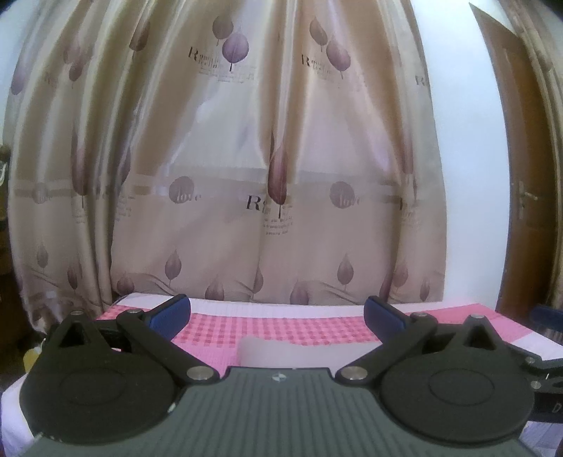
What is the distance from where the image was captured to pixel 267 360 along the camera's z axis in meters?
0.361

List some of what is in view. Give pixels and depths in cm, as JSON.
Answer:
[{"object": "pink checked bedsheet", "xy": [274, 323], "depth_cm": 62.0}]

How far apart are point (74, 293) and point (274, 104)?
2.750 ft

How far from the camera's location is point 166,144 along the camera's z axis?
637 millimetres

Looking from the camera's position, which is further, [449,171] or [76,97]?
[449,171]

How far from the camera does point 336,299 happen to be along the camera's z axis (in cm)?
76.2

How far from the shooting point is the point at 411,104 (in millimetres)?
678

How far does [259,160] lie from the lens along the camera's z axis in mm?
684

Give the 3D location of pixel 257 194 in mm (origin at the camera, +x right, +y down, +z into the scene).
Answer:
(-65, -103, 718)

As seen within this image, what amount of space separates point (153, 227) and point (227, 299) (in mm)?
300

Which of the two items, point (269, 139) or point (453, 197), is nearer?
point (269, 139)

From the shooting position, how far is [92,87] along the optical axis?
1.767 ft

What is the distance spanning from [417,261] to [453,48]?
94.7 centimetres

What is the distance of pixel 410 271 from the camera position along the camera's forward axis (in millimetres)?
726

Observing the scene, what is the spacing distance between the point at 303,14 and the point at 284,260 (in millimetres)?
828

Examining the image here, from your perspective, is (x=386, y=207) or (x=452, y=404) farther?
(x=386, y=207)

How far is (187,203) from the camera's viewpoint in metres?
0.689

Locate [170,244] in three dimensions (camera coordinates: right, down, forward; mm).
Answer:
(-317, 38, 699)
